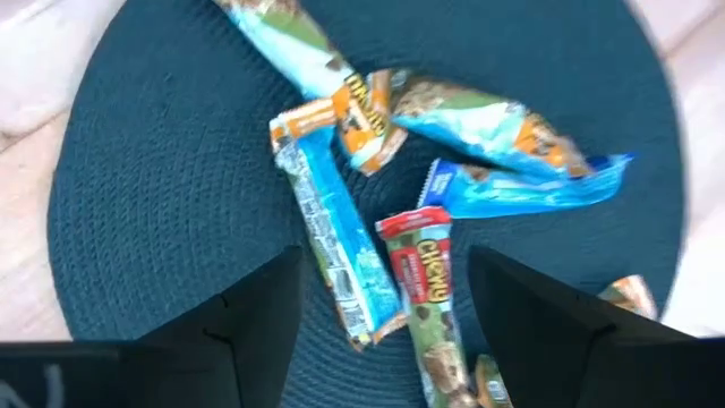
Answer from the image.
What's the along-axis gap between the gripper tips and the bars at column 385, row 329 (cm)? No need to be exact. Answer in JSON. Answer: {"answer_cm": 7}
